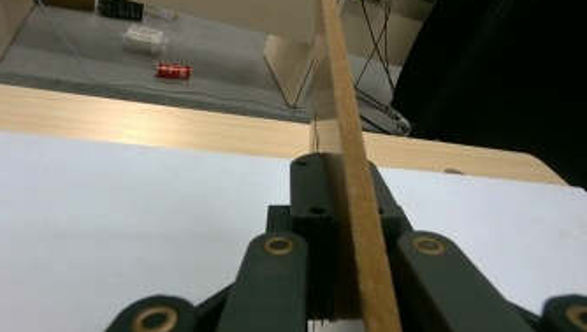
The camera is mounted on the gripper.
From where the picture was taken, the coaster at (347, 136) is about 8.4 centimeters away.
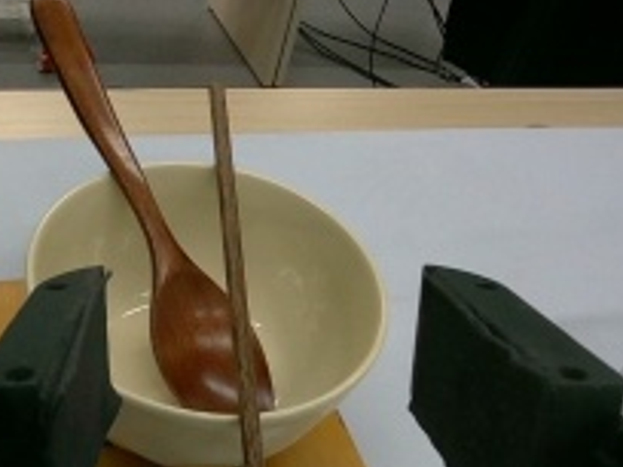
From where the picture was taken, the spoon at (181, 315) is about 23.2 centimeters away.
